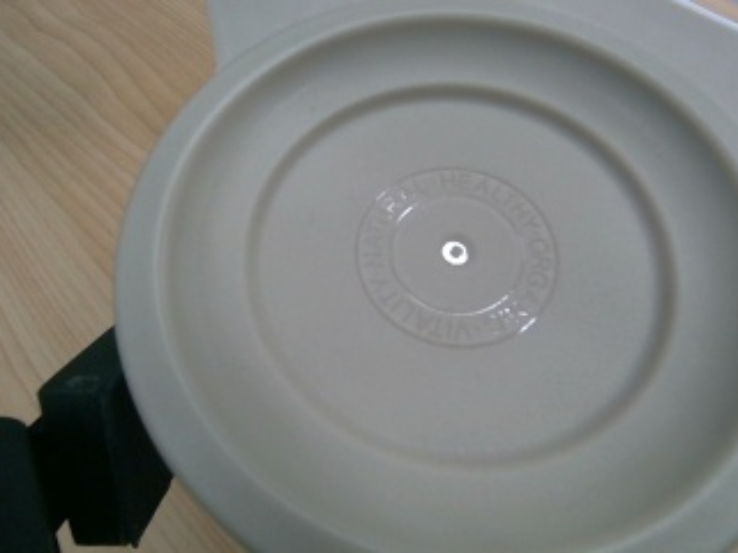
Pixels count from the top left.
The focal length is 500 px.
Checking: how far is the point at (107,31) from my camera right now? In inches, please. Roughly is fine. 12 in
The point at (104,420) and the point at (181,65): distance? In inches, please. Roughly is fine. 11 in
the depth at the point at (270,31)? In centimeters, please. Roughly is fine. 20 cm
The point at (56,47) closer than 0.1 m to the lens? No
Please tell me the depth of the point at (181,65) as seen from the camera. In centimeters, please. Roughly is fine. 29 cm
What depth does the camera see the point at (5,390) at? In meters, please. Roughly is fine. 0.18 m
